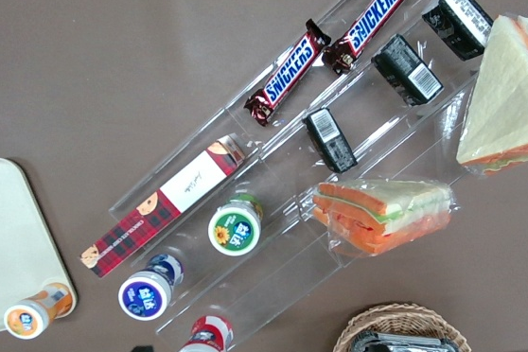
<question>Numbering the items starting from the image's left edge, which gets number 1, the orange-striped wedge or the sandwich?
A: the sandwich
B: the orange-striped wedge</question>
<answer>B: the orange-striped wedge</answer>
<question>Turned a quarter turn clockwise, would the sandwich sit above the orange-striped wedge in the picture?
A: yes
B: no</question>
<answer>B: no</answer>
